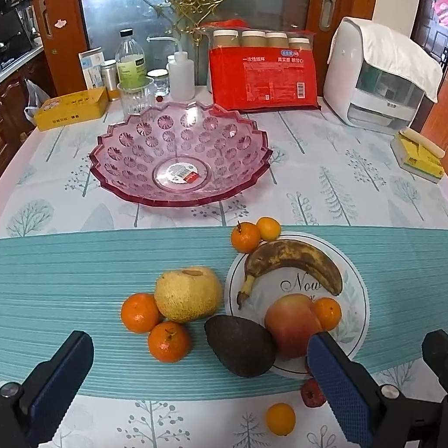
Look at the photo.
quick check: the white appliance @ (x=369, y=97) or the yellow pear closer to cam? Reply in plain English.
The yellow pear, I think.
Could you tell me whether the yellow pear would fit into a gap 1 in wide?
no
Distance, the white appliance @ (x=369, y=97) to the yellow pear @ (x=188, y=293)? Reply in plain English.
It comes to 24.4 in.
